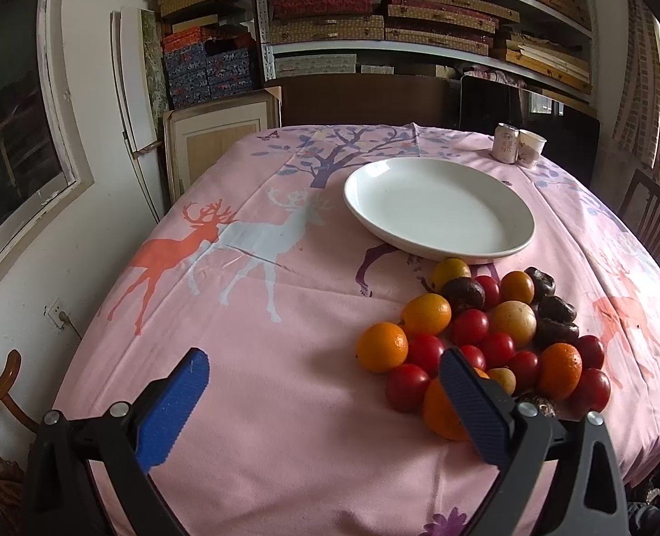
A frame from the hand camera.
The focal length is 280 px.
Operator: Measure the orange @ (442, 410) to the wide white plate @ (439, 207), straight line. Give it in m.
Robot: 0.295 m
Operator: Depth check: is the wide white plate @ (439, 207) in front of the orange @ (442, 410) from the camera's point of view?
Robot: nope
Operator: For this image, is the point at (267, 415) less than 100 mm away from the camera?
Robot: nope
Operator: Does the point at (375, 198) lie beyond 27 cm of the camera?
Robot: yep
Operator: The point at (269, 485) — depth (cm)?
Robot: 12.6 cm
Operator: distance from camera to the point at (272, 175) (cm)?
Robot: 46.3 cm
